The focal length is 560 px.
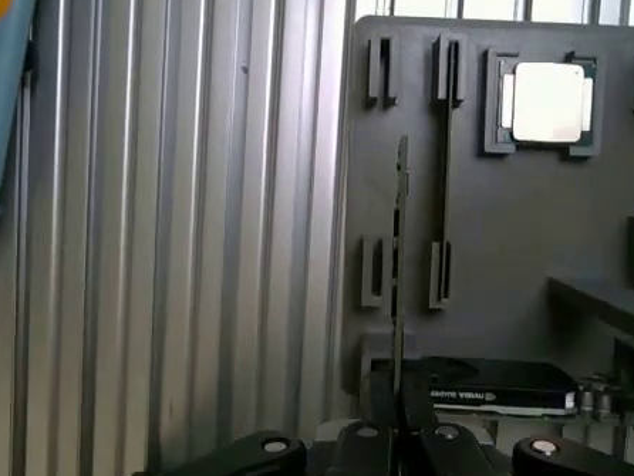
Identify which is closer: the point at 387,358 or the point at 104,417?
the point at 387,358

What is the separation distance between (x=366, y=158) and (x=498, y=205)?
79mm

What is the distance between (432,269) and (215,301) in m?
0.126

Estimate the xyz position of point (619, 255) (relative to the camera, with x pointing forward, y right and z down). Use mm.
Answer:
(311, 174, 10)

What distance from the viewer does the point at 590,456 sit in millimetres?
96

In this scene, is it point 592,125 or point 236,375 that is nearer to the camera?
point 592,125

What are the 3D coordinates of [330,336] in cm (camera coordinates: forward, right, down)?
(32.8, 0.8, 5.7)

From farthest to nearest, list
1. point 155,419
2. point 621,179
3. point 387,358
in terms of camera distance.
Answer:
point 155,419, point 621,179, point 387,358

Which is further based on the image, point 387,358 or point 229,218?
point 229,218

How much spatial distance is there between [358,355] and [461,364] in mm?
66

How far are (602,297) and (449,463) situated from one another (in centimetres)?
19.2

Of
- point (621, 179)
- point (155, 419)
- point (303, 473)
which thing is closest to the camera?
point (303, 473)

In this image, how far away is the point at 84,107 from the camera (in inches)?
12.77

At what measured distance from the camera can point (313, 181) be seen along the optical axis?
1.056ft

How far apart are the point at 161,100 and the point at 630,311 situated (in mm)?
263

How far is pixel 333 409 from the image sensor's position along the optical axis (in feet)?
1.085

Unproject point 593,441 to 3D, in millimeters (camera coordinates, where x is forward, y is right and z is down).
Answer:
(329, 167, 123)

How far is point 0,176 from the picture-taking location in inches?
11.72

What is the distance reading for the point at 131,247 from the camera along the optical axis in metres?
0.328

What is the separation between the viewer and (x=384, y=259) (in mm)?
310

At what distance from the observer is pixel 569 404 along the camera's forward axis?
246mm

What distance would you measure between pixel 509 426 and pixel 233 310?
0.584ft

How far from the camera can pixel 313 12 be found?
31.8cm
